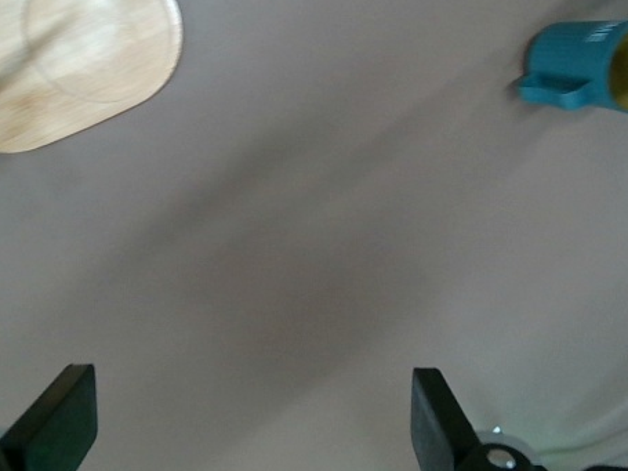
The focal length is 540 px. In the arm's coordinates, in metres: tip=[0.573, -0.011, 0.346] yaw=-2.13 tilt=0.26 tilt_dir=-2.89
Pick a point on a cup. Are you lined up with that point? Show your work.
Cup: at (596, 66)
Spot straight below the gripper: (206, 144)
Error right in the image ≈ 0.322 m
Error up in the image ≈ 0.067 m
Image right, in the arm's axes = (cos(yaw), sin(yaw)) = (cos(-2.13), sin(-2.13)) = (-0.531, -0.848)
Image up, in the arm's axes = (-sin(yaw), cos(yaw)) = (0.848, -0.531)
Move = error right × image right + error up × image up = 0.322 × (-0.531, -0.848) + 0.067 × (0.848, -0.531) = (-0.114, -0.309) m
Goal = tip + move = (0.573, -0.011) + (-0.114, -0.309) = (0.459, -0.320) m
Length of the move = √((-0.114)² + (-0.309)²) = 0.329 m
Lined up (within 0.02 m)? 0.329 ≥ 0.02, so no
